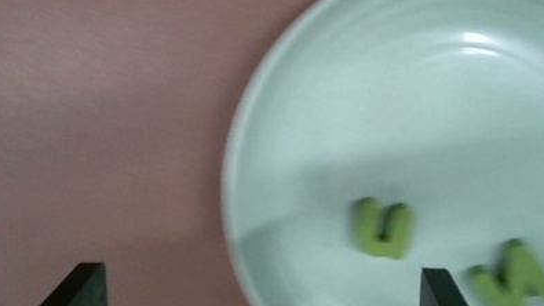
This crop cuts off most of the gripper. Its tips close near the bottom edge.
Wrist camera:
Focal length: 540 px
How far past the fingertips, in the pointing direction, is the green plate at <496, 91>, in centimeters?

6.9

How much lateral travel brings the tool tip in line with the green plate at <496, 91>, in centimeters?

9.5 to the right

